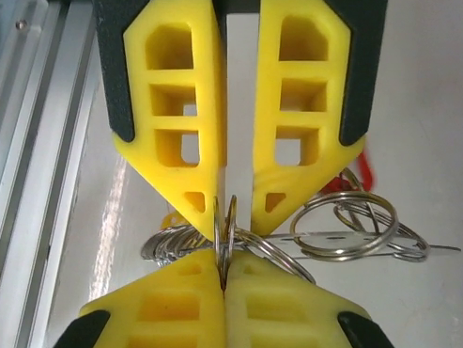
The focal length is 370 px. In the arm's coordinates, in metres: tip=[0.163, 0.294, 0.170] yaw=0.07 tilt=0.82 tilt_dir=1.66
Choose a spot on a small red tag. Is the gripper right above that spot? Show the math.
Small red tag: at (363, 167)
Going straight down, the gripper lands at: (228, 271)
Gap right in the image: about 0.097 m
Gap up in the image: about 0.069 m
Image right, in the arm's axes = (cos(yaw), sin(yaw)) = (cos(0.07), sin(0.07)) = (0.998, 0.070)
Image up, in the arm's axes = (-sin(yaw), cos(yaw)) = (-0.070, 0.998)
Move = gap right * image right + gap up * image up = 0.097 * (0.998, 0.070) + 0.069 * (-0.070, 0.998) = (0.092, 0.076) m
Goal = tip + move = (0.163, 0.294) + (0.092, 0.076) = (0.255, 0.370) m
Length of the move = sqrt(0.092^2 + 0.076^2) = 0.119 m
Lined up (within 0.02 m)? 0.119 >= 0.02, so no
